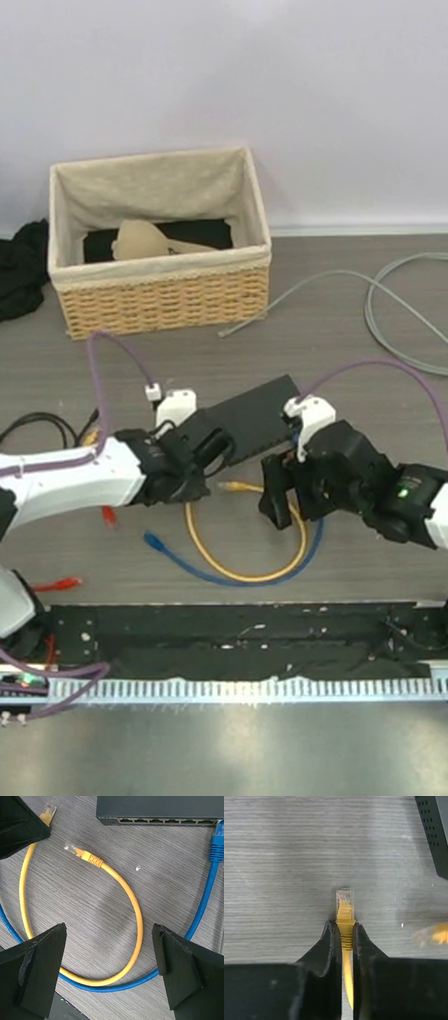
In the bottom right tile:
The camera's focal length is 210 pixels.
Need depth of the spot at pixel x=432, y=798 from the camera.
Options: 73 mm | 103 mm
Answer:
103 mm
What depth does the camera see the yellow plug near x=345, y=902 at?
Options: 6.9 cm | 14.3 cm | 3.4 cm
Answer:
14.3 cm
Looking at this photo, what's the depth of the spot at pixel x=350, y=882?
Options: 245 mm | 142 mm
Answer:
142 mm
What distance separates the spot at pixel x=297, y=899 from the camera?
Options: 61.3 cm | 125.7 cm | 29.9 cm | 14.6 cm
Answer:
14.6 cm
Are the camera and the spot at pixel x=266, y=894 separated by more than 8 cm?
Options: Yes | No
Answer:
Yes
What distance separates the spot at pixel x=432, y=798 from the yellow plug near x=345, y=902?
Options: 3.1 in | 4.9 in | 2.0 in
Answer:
3.1 in
